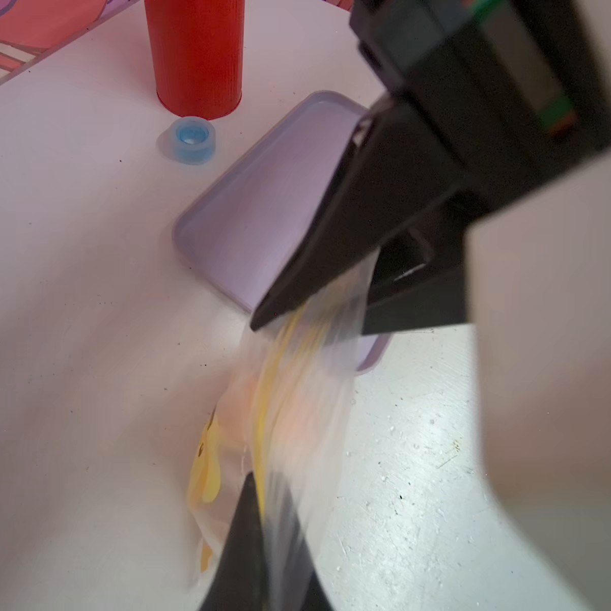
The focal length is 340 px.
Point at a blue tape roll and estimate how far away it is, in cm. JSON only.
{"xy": [190, 132], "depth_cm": 38.7}
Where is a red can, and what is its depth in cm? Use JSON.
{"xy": [194, 28], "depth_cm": 34.5}
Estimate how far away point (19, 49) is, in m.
0.43
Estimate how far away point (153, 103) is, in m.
0.42
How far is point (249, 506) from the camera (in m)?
0.08
